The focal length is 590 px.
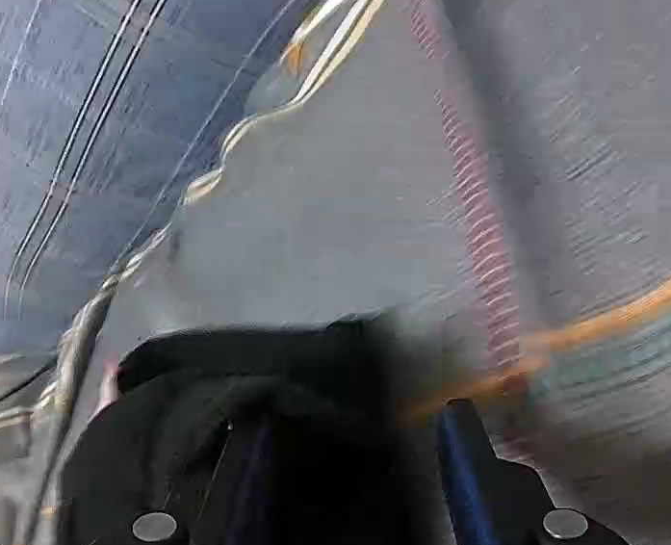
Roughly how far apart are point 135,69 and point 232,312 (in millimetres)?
215

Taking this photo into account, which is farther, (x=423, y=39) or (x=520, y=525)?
(x=423, y=39)

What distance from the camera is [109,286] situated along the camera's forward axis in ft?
1.616

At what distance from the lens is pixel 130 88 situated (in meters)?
0.385

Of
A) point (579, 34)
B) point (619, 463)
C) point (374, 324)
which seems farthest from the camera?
point (374, 324)

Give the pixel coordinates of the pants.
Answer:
(277, 416)

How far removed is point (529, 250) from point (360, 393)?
62mm

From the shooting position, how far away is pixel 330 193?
0.227m

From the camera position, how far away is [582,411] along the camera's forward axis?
113 mm

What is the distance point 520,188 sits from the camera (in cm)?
14.6

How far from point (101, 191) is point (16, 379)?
0.286m

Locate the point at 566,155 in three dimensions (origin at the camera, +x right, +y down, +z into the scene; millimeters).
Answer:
(57, -29, 137)

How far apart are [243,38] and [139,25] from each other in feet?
0.235

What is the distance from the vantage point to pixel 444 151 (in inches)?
6.96

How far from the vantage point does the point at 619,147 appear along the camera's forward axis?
12.5cm

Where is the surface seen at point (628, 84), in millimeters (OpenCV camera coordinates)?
(72, -46, 128)

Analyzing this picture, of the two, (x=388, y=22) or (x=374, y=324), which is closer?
(x=374, y=324)

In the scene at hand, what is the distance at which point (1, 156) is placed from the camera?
16.89 inches
